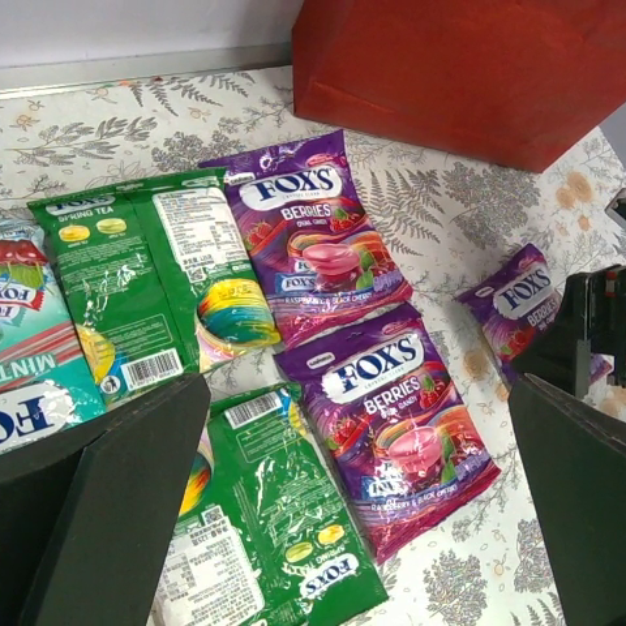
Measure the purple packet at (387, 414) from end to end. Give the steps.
True span ~ 17.1 cm
Edges: (343, 328), (440, 519)
Span in pixels = sqrt((440 - 343)**2 + (519 - 328)**2) = 214 px
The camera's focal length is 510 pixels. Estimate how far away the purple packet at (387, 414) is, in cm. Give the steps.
Depth = focal length * true span / span in pixels = 510 * 17.1 / 214 = 40.8 cm
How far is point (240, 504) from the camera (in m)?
0.319
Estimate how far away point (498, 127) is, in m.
0.519
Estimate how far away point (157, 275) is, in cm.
35.2
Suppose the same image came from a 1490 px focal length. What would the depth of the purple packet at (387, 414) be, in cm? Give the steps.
Depth = focal length * true span / span in pixels = 1490 * 17.1 / 214 = 119.1 cm
